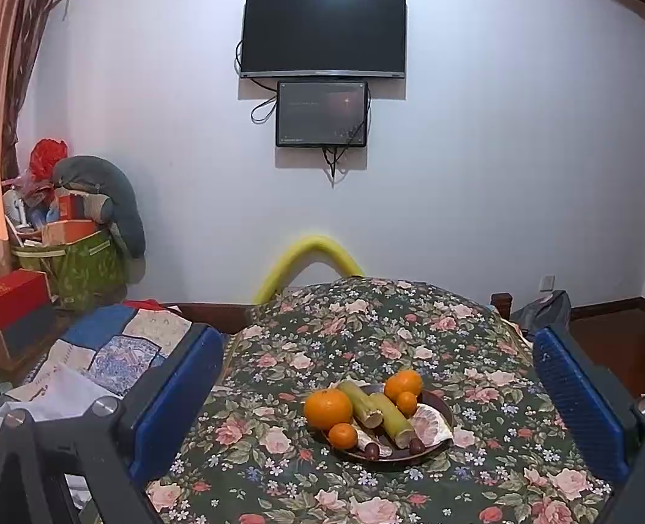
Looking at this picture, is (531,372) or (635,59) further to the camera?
(635,59)

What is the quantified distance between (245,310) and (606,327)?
6.654 ft

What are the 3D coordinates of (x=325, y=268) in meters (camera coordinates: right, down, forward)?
(0.015, 0.030, 1.779)

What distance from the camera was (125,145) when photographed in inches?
64.70

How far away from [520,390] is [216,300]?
5.174ft

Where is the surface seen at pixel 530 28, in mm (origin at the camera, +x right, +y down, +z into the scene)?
(1011, -1160, 1400)

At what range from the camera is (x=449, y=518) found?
1.108ft

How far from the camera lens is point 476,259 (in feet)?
5.834

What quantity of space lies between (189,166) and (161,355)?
993 millimetres

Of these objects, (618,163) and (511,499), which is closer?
(511,499)

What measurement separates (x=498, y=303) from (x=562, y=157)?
1048 millimetres

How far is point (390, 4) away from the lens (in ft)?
4.449

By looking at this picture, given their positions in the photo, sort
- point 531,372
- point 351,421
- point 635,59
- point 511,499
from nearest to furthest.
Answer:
point 511,499, point 351,421, point 531,372, point 635,59

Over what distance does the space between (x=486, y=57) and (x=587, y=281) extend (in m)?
1.408

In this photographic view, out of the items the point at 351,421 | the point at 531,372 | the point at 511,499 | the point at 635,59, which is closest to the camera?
the point at 511,499

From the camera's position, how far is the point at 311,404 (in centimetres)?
48.5

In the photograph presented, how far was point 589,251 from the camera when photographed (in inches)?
69.26

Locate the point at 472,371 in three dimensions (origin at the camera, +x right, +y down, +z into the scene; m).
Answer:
(0.273, 0.212, 0.645)

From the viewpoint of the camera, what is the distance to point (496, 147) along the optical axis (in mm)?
1604

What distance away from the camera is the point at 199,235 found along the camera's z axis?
1.771 meters

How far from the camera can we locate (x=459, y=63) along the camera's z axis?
4.883 feet

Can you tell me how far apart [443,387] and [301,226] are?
4.043ft

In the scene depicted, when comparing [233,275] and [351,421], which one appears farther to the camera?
[233,275]
